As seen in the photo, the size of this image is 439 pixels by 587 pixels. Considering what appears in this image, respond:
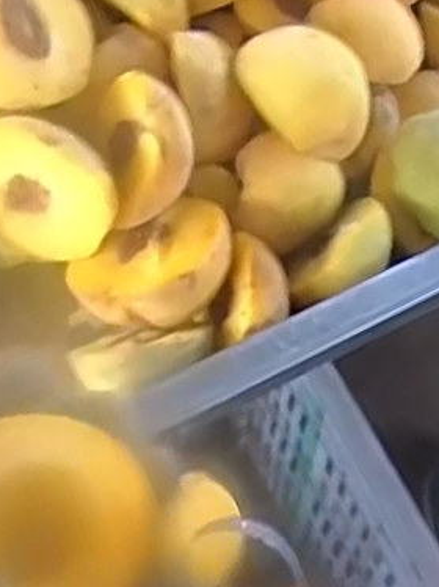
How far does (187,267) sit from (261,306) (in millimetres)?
38

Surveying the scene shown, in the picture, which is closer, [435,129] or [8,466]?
[8,466]

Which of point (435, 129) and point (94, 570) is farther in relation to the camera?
point (435, 129)

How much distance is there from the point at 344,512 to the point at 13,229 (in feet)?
0.865

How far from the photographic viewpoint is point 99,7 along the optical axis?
0.480 m

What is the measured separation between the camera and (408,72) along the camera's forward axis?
51.9cm

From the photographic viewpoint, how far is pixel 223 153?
468mm

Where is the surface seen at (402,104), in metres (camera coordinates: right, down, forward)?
(0.098, -0.101, 0.535)

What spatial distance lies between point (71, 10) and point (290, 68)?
106 millimetres

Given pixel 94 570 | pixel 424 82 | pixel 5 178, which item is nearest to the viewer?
pixel 94 570

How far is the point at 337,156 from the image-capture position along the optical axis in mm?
476

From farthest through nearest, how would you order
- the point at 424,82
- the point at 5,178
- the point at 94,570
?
the point at 424,82, the point at 5,178, the point at 94,570

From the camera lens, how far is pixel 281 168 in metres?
0.468

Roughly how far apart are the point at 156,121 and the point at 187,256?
0.195 ft

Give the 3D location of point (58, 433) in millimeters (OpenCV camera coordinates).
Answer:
(-48, 42, 304)

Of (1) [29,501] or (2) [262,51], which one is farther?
(2) [262,51]

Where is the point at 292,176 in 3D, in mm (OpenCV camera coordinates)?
(34, -54, 468)

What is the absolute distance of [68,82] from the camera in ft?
1.490

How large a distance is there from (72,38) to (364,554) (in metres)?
0.329

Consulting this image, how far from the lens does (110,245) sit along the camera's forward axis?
1.489 feet

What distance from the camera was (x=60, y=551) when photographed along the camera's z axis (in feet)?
0.975

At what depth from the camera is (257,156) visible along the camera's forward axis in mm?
472
